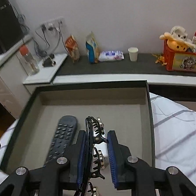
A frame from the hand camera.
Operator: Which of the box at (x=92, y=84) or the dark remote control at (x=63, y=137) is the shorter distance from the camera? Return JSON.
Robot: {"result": "dark remote control"}
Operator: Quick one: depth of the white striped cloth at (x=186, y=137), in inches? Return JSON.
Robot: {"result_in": 8.7}
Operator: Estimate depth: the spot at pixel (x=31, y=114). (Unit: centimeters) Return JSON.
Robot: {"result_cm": 31.3}
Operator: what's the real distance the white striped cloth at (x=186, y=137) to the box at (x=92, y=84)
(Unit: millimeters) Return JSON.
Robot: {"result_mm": 235}
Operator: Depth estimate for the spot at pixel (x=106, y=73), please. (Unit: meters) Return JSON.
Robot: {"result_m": 0.924}
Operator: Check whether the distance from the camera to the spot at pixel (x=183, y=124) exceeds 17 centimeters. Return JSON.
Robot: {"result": true}
